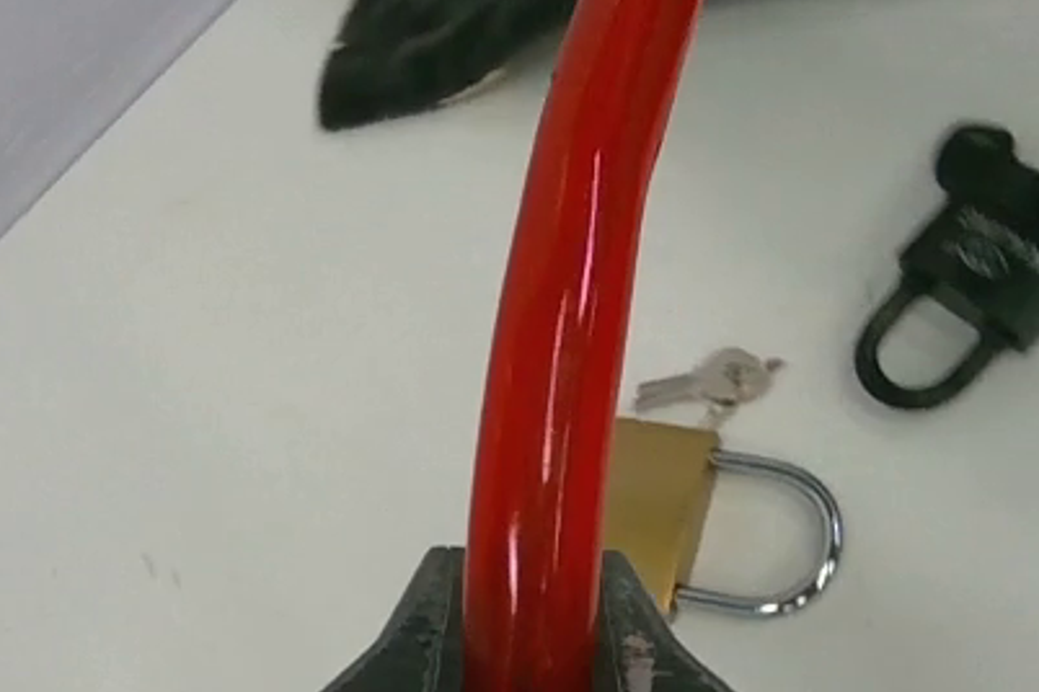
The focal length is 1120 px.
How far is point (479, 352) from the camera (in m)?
0.450
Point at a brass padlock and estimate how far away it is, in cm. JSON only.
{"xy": [665, 460], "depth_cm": 38.4}
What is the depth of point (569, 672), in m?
0.105
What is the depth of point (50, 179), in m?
0.611
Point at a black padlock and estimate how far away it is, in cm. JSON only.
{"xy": [1014, 246], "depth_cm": 35.5}
